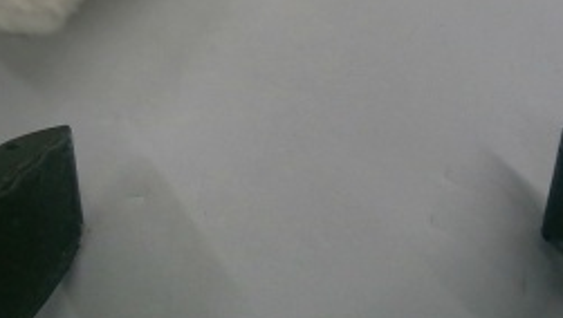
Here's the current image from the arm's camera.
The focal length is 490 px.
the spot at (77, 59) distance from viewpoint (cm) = 11.3
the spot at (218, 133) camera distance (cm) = 10.6
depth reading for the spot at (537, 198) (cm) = 10.3
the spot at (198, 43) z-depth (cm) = 11.5
